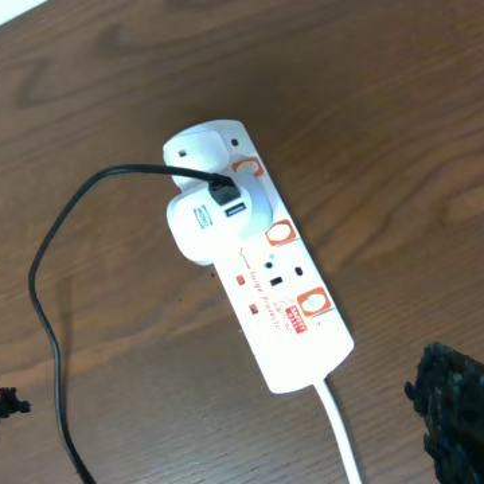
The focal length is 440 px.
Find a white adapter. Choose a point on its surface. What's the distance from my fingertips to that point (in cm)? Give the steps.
Where the fingertips would meet: pixel (179, 400), depth ≈ 9.5 cm
White adapter: pixel (235, 234), depth ≈ 29.3 cm
Forward = object depth - fingertip depth = 29.3 - 9.5 = 19.8 cm
Right of the fingertips ≈ 3.8 cm
Down from the fingertips ≈ -3.8 cm
Total distance = sqrt(forward^2 + right^2 + down^2) = sqrt(19.8^2 + 3.8^2 + (-3.8)^2) = 20.5 cm
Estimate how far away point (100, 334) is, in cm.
35.5
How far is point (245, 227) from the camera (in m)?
0.29
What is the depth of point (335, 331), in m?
0.30
